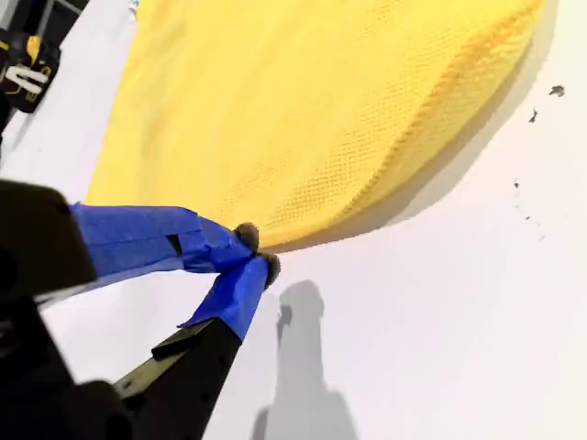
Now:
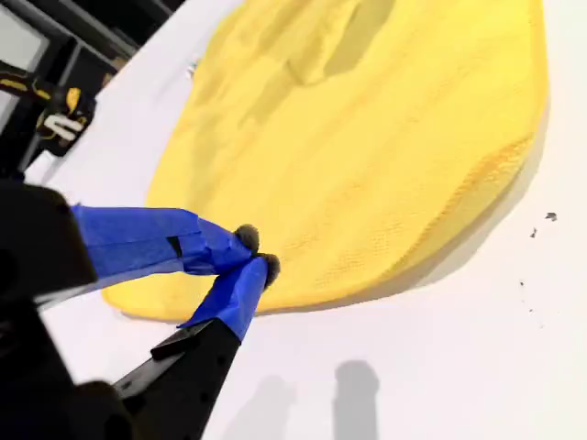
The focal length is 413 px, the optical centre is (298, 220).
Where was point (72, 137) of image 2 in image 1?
[39, 90]
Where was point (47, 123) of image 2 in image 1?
[9, 75]
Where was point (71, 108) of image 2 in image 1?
[33, 58]
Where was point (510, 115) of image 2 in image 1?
out of view
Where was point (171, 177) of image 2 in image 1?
[128, 117]
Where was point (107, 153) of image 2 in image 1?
[71, 102]
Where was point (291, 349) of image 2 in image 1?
hidden
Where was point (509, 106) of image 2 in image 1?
out of view
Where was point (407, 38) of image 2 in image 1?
out of view
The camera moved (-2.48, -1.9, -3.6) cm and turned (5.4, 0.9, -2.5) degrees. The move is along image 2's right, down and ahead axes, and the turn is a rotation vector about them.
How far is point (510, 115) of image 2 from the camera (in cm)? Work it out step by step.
Same point in image 1: out of view, so can't triangulate
Depth ≈ 17.9 cm
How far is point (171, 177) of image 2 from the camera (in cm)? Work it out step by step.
Same point in image 1: (128, 117)
Lens distortion: small
With the camera's turn undone = (128, 117) rotated by (-5.4, -0.9, 2.5) degrees = (128, 150)
Shift in x = 128 - 171 = -43 px
Pixels from centre = 128 - 298 = -170 px
Depth = (focal length · move right - pixels from centre · move ahead) / shift = (413 · (-2.48) - (-170) · (-3.6)) / (-43) = (-1024.24 - 612) / (-43) = -1636.24 / (-43) = 38.1 cm
